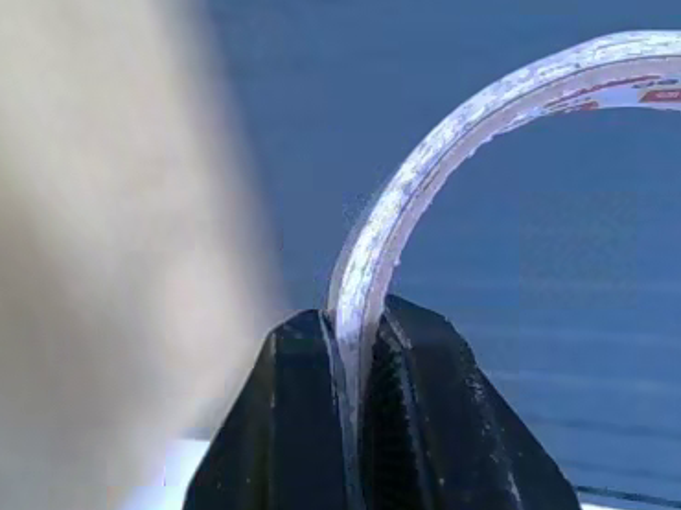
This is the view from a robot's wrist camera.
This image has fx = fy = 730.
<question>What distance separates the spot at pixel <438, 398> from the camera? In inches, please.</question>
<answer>I'd estimate 2.7 in.</answer>
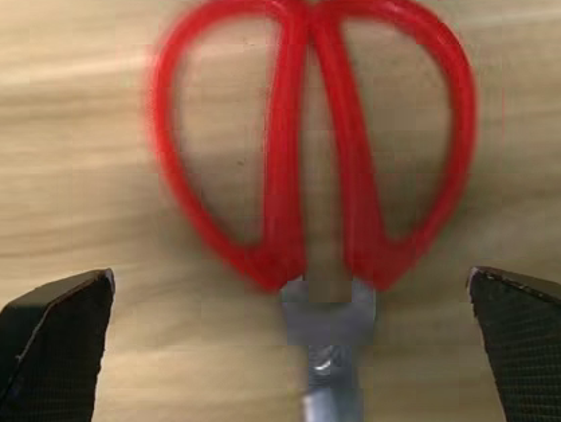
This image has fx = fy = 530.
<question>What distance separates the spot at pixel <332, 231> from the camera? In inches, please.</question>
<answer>I'd estimate 5.9 in.</answer>
